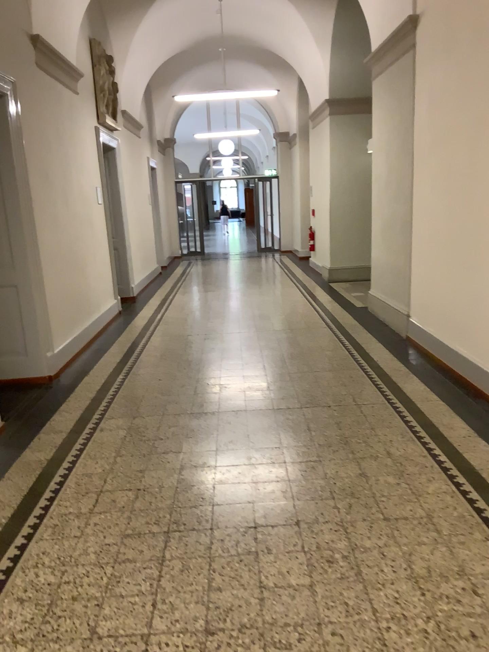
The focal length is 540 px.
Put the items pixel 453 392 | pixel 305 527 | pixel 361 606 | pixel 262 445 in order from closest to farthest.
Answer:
pixel 361 606 → pixel 305 527 → pixel 262 445 → pixel 453 392

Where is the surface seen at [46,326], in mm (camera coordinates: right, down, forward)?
(-1745, 17, 4746)

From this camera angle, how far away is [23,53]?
4.47 meters

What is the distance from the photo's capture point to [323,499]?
2.69 meters

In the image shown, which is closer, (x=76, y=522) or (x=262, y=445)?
(x=76, y=522)

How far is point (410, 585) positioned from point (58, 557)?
4.77 ft

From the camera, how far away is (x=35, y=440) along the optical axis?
352cm

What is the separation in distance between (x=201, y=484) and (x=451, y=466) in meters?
1.36

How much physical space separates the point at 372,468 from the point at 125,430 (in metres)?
1.64

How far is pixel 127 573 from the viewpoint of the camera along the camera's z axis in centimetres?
221

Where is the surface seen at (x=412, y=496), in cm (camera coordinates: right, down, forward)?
(82, 85, 267)

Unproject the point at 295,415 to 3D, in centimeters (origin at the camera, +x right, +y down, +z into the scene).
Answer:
(35, 63, 376)

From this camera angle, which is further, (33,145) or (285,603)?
(33,145)

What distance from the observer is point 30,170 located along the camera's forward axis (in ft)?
15.0

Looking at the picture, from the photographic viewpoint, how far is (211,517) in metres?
2.58

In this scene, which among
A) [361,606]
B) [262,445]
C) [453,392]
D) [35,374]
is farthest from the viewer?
[35,374]

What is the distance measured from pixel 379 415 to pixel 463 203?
1.79m

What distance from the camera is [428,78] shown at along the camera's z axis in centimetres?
434

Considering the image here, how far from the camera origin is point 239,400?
4.10 meters

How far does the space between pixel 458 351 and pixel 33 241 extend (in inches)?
142

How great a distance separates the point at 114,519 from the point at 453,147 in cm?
356

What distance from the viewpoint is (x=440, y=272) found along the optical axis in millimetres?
4535
